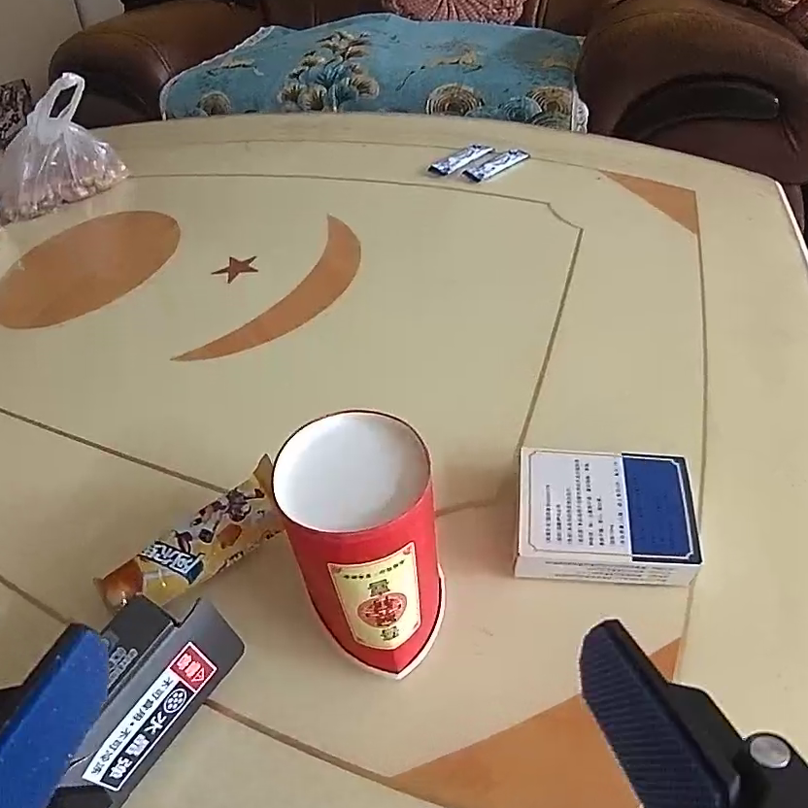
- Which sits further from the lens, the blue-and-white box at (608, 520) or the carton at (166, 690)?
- The blue-and-white box.
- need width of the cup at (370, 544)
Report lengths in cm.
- Approx. 4.7 centimeters.
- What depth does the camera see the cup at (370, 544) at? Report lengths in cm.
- Approx. 18.0 centimeters.
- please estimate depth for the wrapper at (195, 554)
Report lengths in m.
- Approx. 0.256 meters.
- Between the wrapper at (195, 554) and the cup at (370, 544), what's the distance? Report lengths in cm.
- Approx. 10.6 centimeters.
